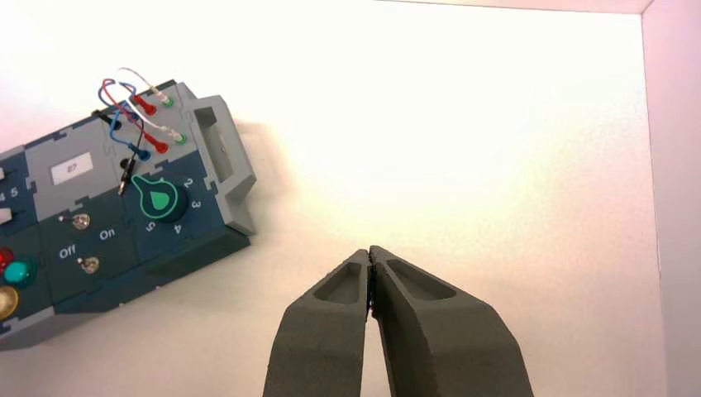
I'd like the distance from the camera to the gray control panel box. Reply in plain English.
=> It's about 38.3cm away.
